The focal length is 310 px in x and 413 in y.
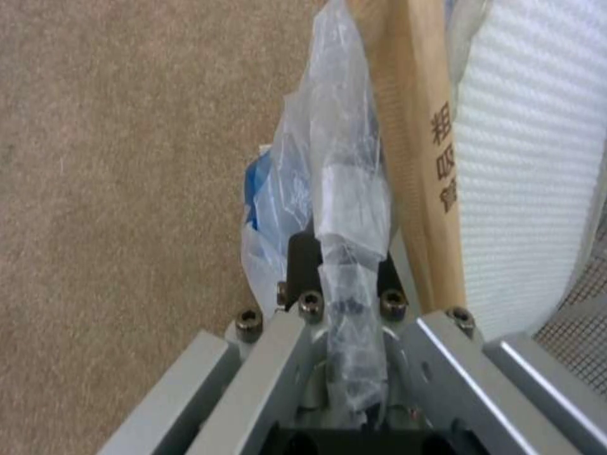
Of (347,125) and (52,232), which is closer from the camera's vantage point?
(347,125)

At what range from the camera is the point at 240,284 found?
0.35 m

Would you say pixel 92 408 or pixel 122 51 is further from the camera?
pixel 122 51

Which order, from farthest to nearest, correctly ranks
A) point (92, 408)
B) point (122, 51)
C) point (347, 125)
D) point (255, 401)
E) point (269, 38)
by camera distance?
point (269, 38)
point (122, 51)
point (92, 408)
point (347, 125)
point (255, 401)

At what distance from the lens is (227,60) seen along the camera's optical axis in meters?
0.42

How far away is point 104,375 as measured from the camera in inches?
11.85

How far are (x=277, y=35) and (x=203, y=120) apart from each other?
0.15 metres

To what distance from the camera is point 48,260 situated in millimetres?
316

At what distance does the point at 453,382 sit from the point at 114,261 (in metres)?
0.35

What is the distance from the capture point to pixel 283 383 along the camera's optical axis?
0.07m

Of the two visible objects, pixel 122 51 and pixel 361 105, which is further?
pixel 122 51

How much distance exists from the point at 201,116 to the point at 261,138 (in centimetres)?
7.8

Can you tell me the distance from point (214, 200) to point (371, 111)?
0.936ft

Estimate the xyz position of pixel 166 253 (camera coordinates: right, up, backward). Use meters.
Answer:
(-0.152, -0.021, -0.342)

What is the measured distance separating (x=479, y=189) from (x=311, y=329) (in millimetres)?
94

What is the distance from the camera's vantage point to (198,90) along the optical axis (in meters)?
0.40

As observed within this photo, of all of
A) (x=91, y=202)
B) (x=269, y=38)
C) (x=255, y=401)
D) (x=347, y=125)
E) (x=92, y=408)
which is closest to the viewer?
(x=255, y=401)

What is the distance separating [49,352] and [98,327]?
0.144ft

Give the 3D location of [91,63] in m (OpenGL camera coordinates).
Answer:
(-0.263, 0.152, -0.379)

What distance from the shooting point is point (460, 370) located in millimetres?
71

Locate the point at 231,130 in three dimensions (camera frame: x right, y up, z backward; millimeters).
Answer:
(-91, 92, -394)

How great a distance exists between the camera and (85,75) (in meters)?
0.37

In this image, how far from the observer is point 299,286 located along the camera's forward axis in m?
0.11
